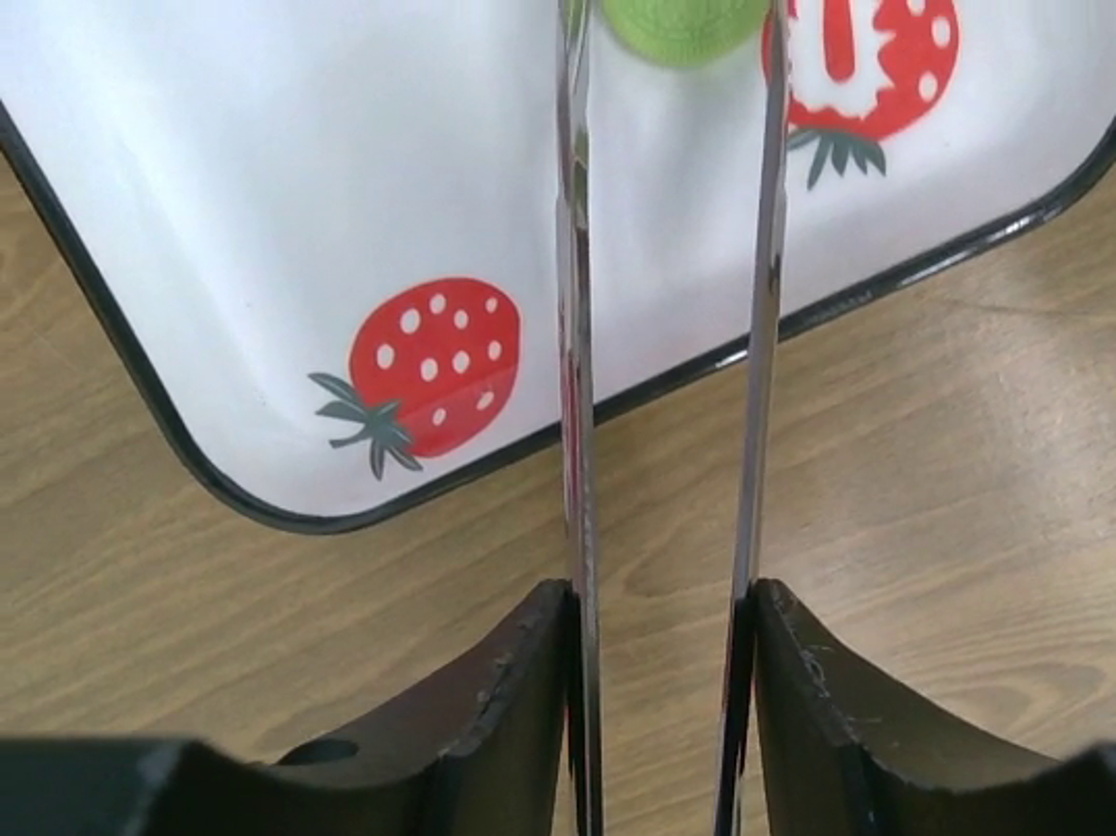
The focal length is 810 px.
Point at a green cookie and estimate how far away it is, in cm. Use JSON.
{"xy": [675, 32], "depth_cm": 19.5}
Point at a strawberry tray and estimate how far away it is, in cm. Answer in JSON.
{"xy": [293, 196], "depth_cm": 21.4}
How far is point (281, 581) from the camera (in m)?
0.24
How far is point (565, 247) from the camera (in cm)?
21.0
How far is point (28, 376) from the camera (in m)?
0.24
